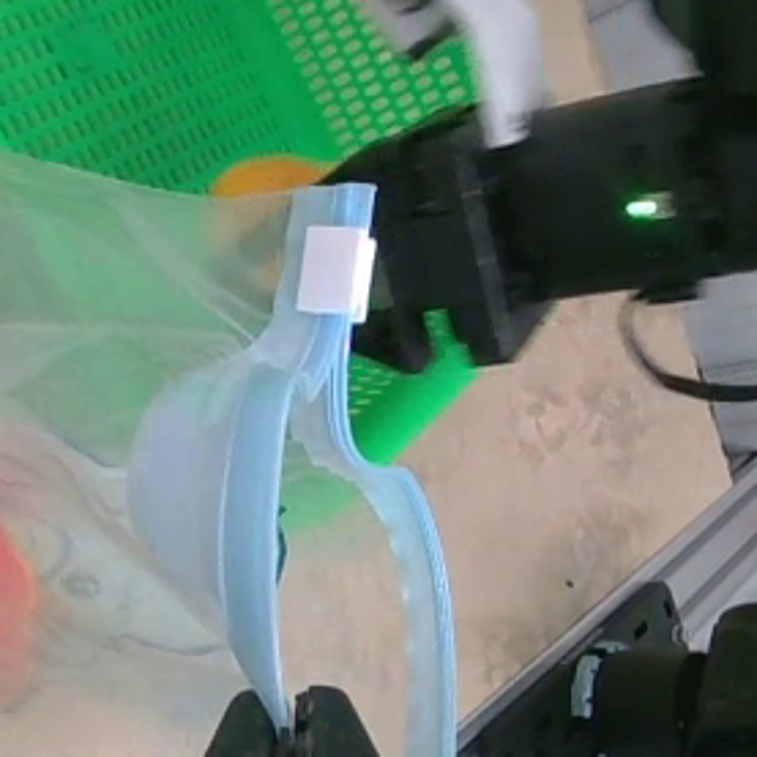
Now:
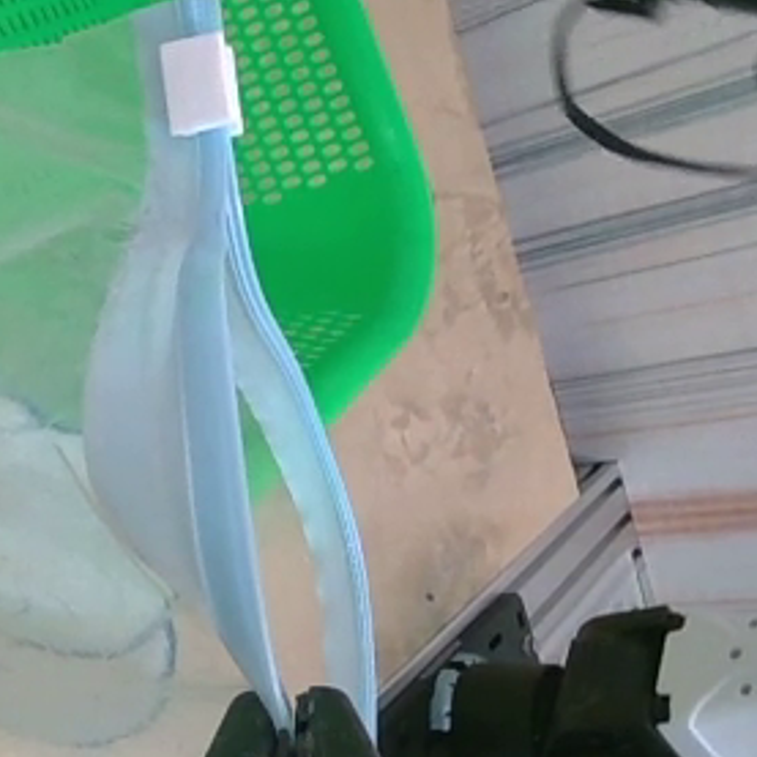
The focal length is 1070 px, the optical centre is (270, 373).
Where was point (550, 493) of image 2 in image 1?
[700, 481]
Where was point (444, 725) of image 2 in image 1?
[585, 712]
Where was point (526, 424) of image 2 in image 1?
[671, 411]
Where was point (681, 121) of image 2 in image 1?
out of view
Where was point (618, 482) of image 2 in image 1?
out of view
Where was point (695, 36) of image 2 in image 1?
out of view
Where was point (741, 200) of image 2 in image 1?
out of view
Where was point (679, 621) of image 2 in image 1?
out of view
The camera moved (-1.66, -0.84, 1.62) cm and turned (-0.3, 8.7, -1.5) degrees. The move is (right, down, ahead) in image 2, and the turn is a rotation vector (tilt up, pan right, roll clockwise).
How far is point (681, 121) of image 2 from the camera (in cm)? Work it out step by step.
Match in image 1: out of view, so can't triangulate
Depth by eye ≈ 74.2 cm
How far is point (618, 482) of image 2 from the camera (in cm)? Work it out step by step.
Match in image 1: out of view, so can't triangulate
Depth by eye ≈ 83.4 cm
